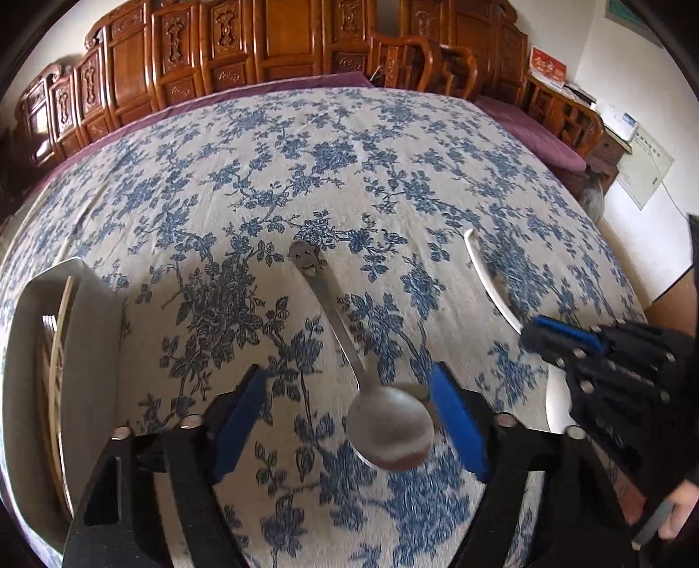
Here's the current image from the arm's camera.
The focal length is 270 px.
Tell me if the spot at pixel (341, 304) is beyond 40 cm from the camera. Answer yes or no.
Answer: No.
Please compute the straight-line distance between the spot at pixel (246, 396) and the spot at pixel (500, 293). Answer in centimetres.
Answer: 18 cm.
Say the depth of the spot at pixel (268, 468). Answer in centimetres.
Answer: 12 cm.
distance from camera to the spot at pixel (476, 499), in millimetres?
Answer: 110 mm.
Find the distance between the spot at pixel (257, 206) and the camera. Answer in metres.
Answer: 0.21 m.
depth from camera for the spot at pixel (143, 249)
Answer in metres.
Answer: 0.19 m.
